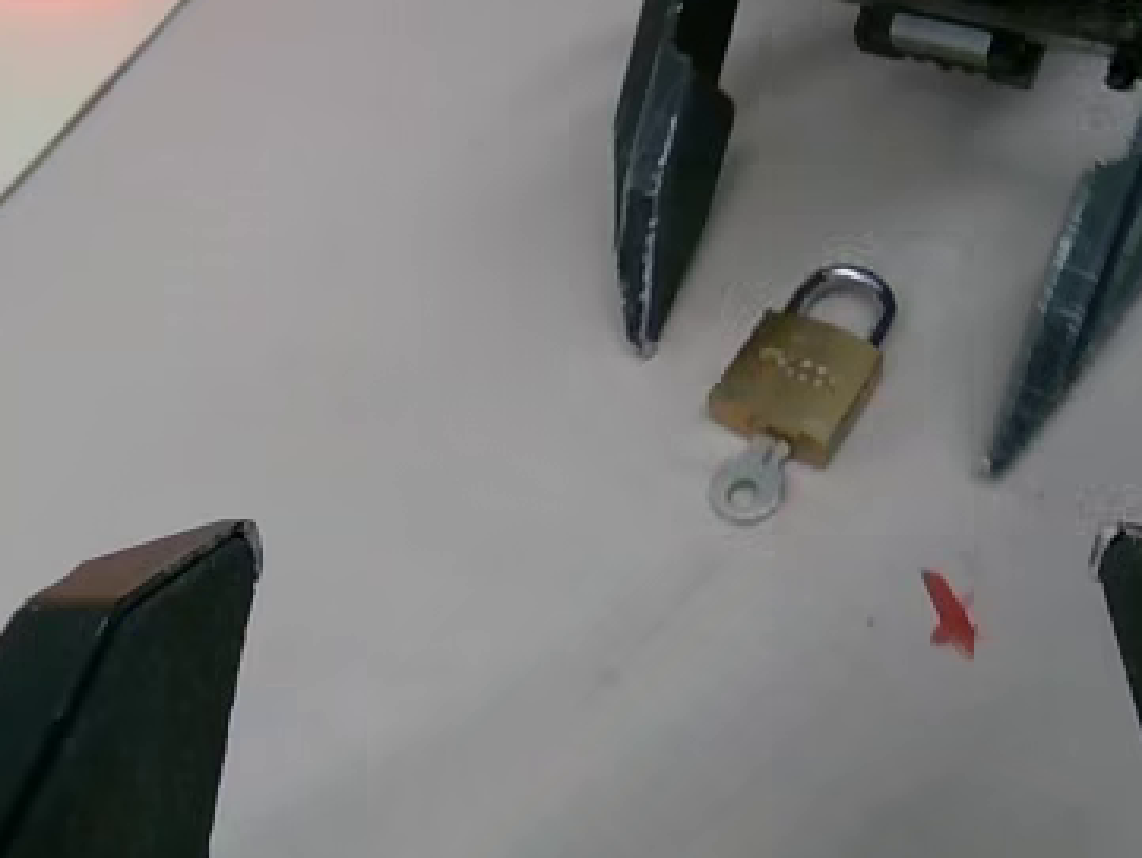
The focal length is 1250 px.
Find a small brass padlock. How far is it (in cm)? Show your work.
Position in the image: (798, 387)
Edges: (740, 355), (848, 427)
Apparent size = sqrt((848 - 740)^2 + (427 - 355)^2) = 130 px
Actual size ≈ 2.4 cm
Depth = focal length * actual size / apparent size = 1250 * 2.4 / 130 = 23.1 cm
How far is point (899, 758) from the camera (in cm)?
18.9
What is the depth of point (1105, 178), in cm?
20.3
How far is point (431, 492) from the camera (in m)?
0.23
